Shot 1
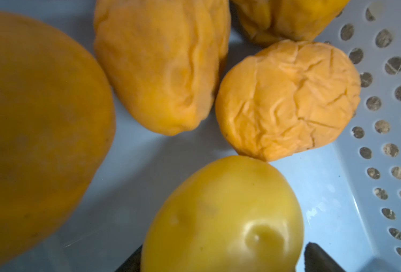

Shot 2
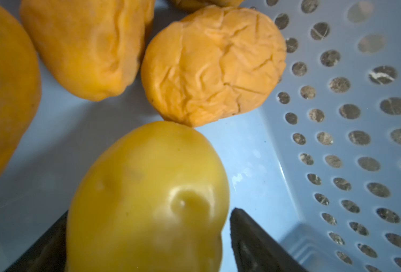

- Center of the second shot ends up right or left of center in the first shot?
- right
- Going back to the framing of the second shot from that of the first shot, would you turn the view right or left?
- right
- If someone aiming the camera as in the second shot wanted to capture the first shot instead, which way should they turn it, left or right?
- left
